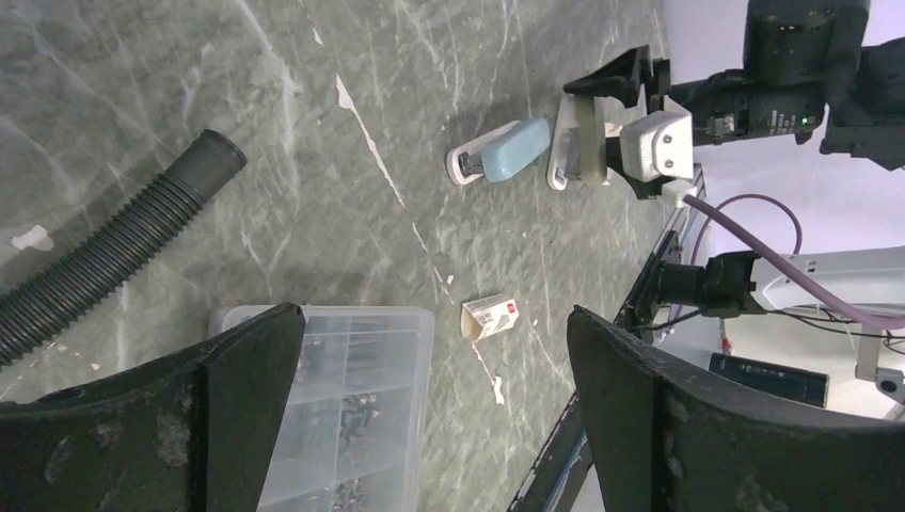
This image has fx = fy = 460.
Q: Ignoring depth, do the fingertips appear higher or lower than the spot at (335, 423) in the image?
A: The fingertips are higher in the image.
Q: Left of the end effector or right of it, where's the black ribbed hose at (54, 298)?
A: Confirmed: left.
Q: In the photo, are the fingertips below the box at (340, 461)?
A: No.
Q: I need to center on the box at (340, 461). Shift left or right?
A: Left!
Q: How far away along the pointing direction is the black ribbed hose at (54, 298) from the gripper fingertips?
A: 2.2 cm.
